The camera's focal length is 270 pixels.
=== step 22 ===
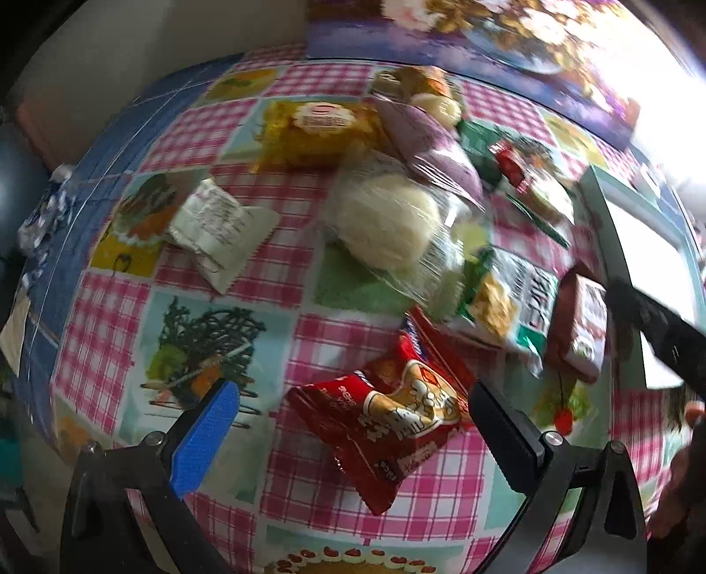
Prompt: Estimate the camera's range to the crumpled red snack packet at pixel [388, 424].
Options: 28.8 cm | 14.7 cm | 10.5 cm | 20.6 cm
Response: 10.5 cm

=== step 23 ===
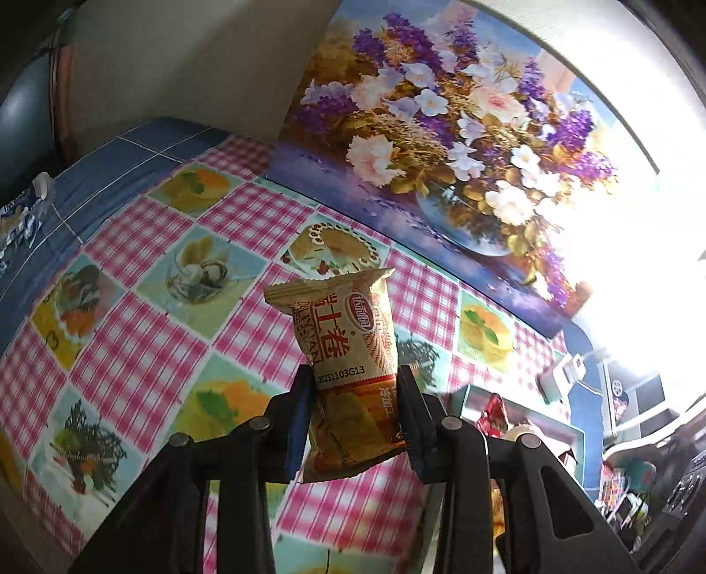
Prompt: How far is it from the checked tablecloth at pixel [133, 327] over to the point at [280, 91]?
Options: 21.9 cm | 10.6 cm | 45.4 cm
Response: 45.4 cm

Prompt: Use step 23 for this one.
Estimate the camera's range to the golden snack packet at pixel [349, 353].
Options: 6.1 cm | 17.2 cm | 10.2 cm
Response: 10.2 cm

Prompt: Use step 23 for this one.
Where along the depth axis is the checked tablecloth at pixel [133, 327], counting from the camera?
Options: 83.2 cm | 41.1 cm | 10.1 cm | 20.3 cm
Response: 20.3 cm

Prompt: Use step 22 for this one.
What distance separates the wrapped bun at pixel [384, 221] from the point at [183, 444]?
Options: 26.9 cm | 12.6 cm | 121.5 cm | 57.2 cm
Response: 12.6 cm

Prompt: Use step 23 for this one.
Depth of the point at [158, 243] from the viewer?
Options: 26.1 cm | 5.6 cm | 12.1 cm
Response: 26.1 cm

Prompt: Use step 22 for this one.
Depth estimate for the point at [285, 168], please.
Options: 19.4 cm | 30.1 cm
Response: 19.4 cm

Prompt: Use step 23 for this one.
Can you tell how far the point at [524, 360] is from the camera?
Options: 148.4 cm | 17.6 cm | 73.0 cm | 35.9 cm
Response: 35.9 cm

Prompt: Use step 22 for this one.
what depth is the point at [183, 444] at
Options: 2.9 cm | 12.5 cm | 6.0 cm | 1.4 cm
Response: 6.0 cm

